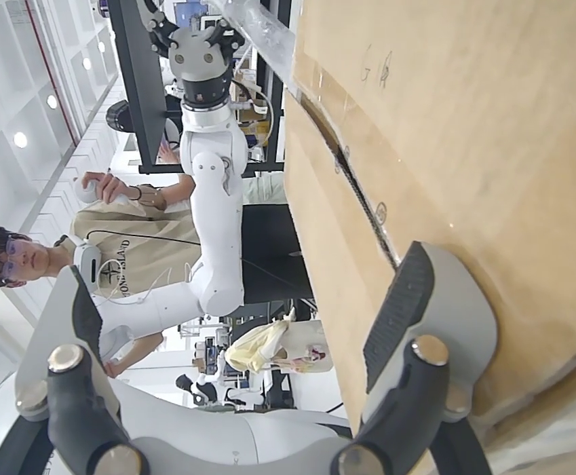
Input: Of the point at x=156, y=70 and the point at x=121, y=112, which one is farther from the camera?
Output: the point at x=121, y=112
Input: Can you tell how far the point at x=309, y=431 is from the camera? A rough figure will do.
Output: 57cm
Input: Could you tell me how far apart the point at x=319, y=39 and the point at x=156, y=70 really are? A rough figure will do.
Output: 82cm
Input: dist the point at x=120, y=306 to the point at x=290, y=332? A rough figure will do.
Output: 95cm
